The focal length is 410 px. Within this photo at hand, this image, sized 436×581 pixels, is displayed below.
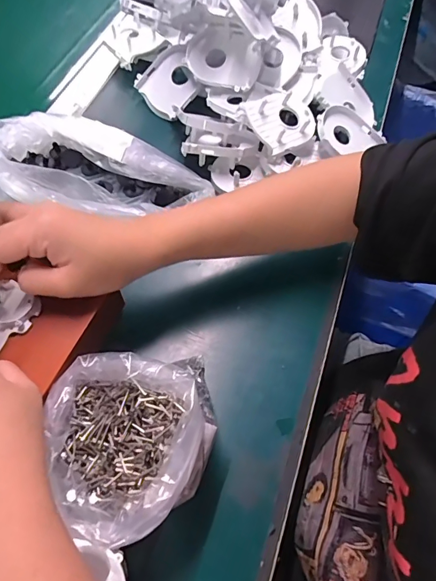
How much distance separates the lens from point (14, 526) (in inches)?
7.87

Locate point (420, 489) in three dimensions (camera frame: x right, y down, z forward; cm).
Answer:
(10.4, 10.2, 20.8)

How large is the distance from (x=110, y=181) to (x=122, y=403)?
0.868ft

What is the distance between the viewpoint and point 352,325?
26.99 inches

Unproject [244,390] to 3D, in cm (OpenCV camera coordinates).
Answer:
(2.4, 8.7, 35.7)

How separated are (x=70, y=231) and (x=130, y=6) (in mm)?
403

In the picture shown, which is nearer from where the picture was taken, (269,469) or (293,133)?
(269,469)

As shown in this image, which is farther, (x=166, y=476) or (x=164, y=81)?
(x=164, y=81)

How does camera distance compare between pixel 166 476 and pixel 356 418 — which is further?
pixel 356 418

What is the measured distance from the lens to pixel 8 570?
0.191 m

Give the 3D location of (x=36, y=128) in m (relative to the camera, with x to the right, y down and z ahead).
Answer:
(-0.190, -0.170, 0.438)

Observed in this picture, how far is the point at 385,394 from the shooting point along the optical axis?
9.87 inches

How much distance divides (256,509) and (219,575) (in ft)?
0.163

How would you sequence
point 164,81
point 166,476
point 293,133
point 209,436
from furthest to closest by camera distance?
point 164,81, point 293,133, point 209,436, point 166,476

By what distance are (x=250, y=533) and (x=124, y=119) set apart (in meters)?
0.478

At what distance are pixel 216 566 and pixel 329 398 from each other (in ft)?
0.759

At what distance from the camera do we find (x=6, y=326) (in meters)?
0.299

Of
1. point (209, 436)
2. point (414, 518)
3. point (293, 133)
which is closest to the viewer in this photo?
point (414, 518)

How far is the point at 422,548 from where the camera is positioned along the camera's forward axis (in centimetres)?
19.8

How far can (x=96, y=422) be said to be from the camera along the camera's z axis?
0.278 meters

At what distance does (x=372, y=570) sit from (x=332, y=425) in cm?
12.8

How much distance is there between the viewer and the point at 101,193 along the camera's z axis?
38.3 centimetres

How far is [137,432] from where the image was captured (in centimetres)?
27.6
